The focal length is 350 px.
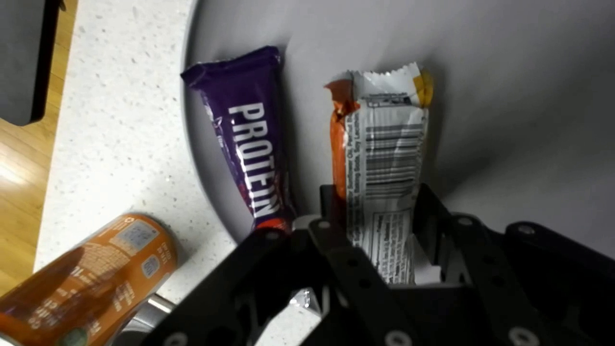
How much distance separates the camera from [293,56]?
0.588 feet

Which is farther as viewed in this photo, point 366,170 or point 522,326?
point 366,170

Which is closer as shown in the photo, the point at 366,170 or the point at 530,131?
the point at 366,170

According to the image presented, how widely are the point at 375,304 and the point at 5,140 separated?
206.0 cm

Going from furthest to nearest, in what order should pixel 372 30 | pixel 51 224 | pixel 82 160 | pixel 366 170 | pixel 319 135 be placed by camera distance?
pixel 51 224
pixel 82 160
pixel 319 135
pixel 372 30
pixel 366 170

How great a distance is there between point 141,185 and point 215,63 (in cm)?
11.2

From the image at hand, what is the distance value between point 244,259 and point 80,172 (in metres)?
0.198

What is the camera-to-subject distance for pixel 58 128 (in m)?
0.234

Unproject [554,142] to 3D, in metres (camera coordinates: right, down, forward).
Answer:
(0.116, -0.013, 0.167)

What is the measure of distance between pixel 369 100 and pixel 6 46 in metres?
0.227

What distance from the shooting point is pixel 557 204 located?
0.177 metres

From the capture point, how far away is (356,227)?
0.507 ft

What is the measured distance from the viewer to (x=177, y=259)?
0.249 m

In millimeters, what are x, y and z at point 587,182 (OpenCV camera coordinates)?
(134, 7, 170)

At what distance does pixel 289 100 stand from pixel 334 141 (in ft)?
0.168

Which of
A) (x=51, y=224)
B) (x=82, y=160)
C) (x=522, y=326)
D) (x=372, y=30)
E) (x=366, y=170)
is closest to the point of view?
(x=522, y=326)

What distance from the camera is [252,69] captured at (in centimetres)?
17.3

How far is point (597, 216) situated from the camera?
0.175 m

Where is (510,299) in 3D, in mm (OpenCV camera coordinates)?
(45, 30, 80)

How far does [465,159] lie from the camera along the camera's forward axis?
0.179 m

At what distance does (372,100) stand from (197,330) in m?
0.100

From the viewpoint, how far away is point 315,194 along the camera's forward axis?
8.11 inches

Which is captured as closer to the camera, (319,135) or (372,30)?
(372,30)
